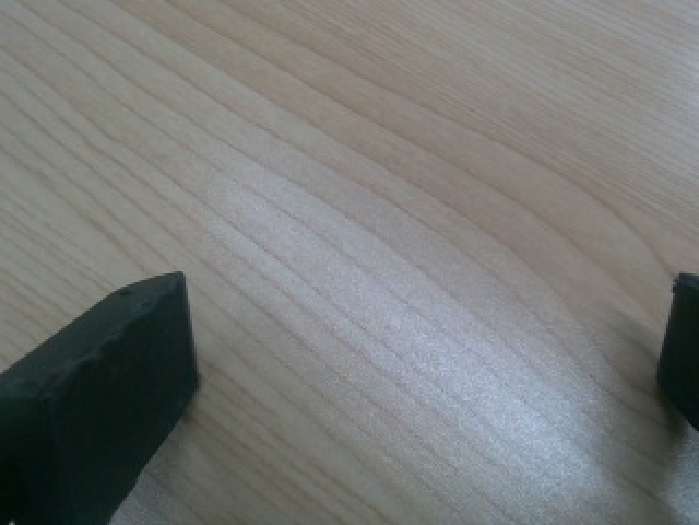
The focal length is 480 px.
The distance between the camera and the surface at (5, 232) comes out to 4.7 inches.
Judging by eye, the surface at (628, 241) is 4.2 inches from the camera.
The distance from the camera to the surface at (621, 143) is 4.7 inches.
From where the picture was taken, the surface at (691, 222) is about 4.2 inches away.
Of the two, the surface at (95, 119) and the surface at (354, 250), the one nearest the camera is the surface at (354, 250).
